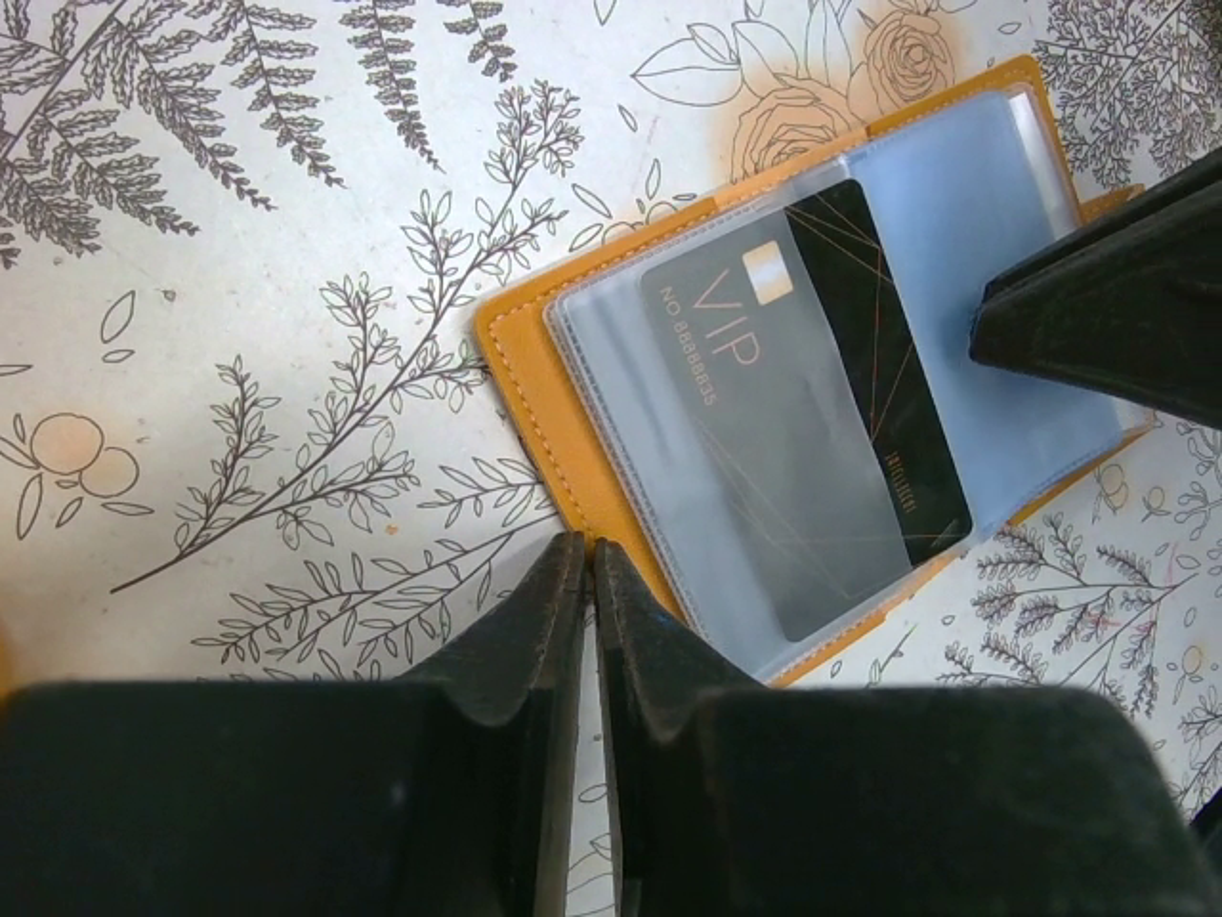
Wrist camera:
How long is the black credit card near [778, 319] physically, in mm? Just the number.
85
how far away is the black credit card near [778, 319] from the camera in this shot
Use mm. Just the number.
156
